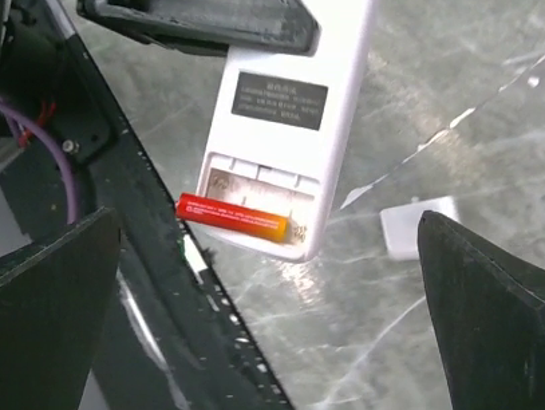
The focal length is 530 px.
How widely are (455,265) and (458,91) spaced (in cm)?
26.6

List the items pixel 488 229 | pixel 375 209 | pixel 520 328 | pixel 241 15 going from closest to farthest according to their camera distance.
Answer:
pixel 520 328 < pixel 241 15 < pixel 488 229 < pixel 375 209

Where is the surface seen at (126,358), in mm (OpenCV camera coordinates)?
(-107, 111, 399)

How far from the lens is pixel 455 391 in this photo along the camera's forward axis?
120mm

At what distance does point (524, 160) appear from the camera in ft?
1.092

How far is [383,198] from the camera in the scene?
359 mm

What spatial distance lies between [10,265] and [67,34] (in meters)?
0.424

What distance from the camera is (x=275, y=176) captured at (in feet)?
0.656

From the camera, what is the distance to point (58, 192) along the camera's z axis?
1.444ft

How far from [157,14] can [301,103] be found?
69 mm

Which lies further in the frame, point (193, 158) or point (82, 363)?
point (193, 158)

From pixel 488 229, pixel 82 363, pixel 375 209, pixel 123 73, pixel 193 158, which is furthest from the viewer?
pixel 123 73

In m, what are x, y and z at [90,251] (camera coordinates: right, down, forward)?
(-0.044, 0.011, 0.130)

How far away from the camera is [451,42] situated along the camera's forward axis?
35.8 centimetres

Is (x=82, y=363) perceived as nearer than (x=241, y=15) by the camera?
Yes

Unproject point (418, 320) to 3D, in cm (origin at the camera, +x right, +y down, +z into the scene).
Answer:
(9.3, 7.3, 34.1)

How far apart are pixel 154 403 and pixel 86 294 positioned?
0.287 meters

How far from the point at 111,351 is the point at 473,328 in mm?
346

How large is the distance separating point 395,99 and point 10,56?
11.48 inches

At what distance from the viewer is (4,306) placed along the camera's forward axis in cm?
9.3

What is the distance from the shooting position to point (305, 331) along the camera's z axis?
364 millimetres

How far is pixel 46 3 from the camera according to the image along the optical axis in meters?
0.475
